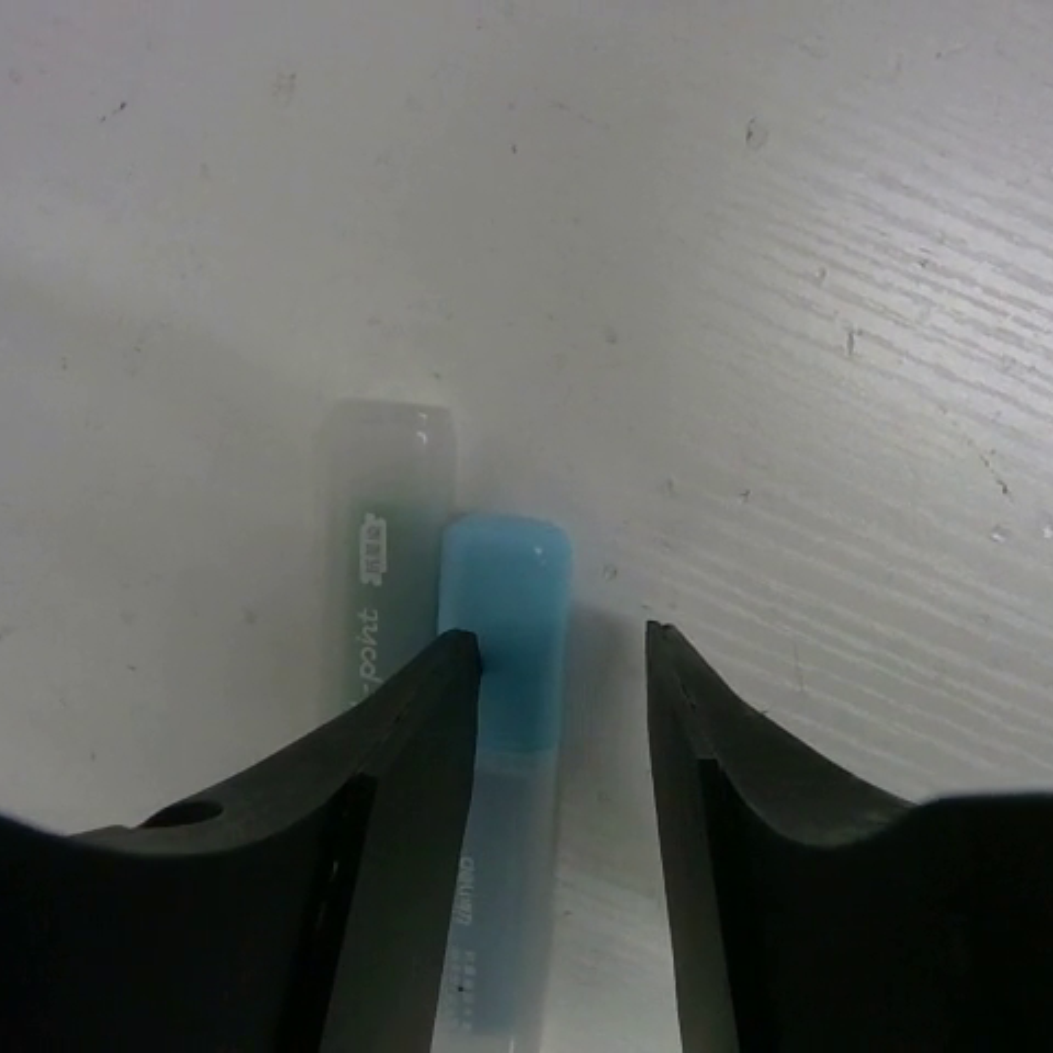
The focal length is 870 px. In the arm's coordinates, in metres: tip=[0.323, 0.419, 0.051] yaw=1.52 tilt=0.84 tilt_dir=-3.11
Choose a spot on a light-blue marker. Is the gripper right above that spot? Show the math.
Light-blue marker: at (507, 564)
Spot straight below the gripper: (566, 638)
Offset right in the picture ≈ -0.010 m
Offset up in the picture ≈ 0.014 m
Picture right, in the arm's axes = (cos(yaw), sin(yaw)) = (cos(1.52), sin(1.52)) = (0.051, 0.999)
Picture up, in the arm's axes = (-sin(yaw), cos(yaw)) = (-0.999, 0.051)
Move = offset right × picture right + offset up × picture up = -0.010 × (0.051, 0.999) + 0.014 × (-0.999, 0.051) = (-0.014, -0.009) m
New position = tip + move = (0.323, 0.419) + (-0.014, -0.009) = (0.309, 0.410) m
Length of the move = √((-0.014)² + (-0.009)²) = 0.017 m
Lined up (within 0.02 m)? 0.017 < 0.02, so yes
